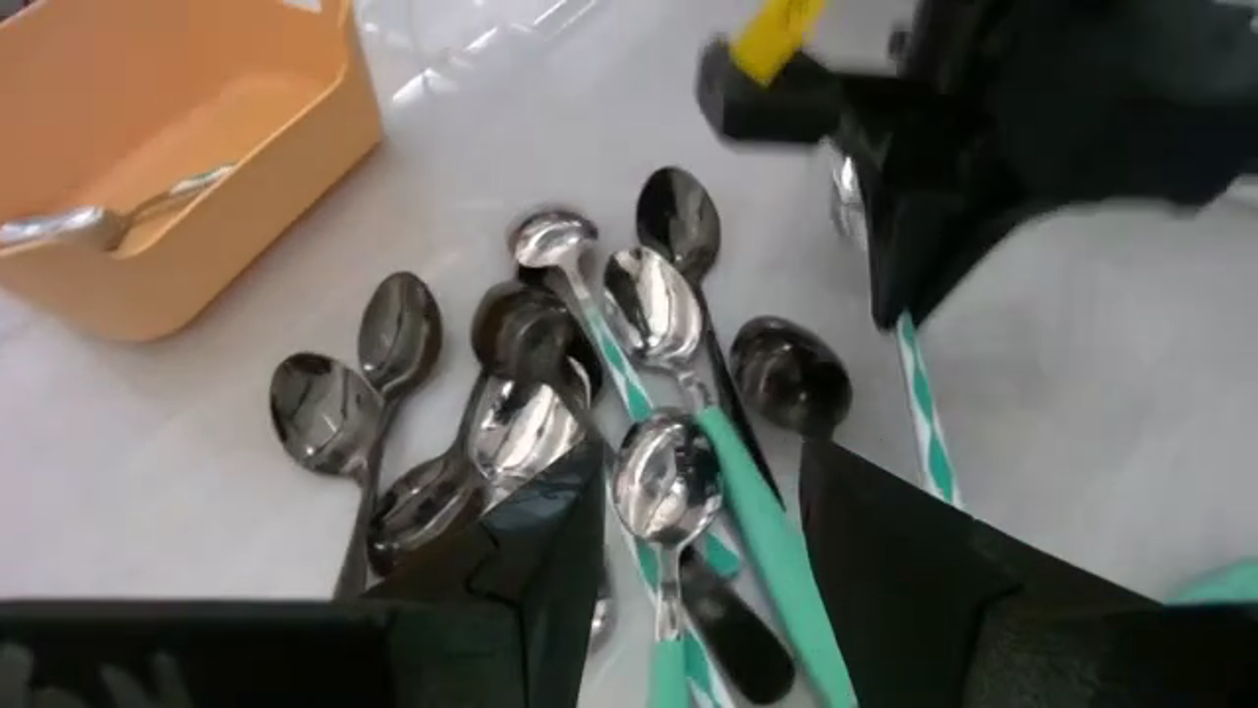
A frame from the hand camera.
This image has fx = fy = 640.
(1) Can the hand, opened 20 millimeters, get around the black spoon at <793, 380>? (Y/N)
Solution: N.
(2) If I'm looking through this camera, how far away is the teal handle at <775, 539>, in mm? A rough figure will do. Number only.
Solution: 218
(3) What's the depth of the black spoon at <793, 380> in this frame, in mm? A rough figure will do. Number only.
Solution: 250
